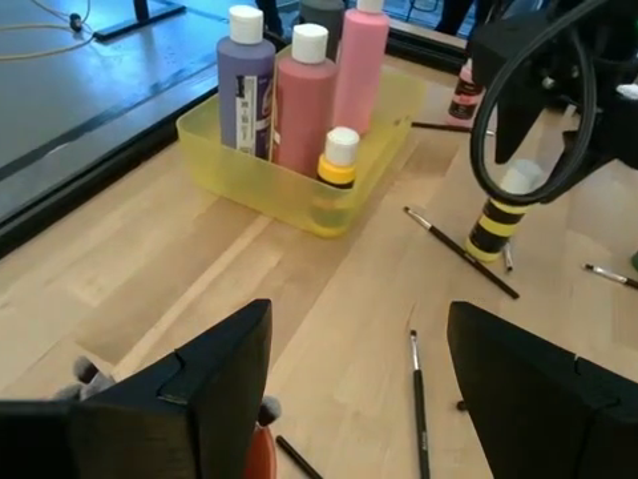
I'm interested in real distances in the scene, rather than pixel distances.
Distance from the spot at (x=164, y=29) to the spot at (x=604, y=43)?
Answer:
about 301 centimeters
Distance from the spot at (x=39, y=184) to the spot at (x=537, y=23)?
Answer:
about 181 centimeters
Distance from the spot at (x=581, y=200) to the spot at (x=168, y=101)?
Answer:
about 207 centimeters
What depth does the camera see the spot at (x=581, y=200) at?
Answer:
about 50 centimeters
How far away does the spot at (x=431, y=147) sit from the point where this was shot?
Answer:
about 54 centimeters
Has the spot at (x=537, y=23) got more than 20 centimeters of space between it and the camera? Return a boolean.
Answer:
true
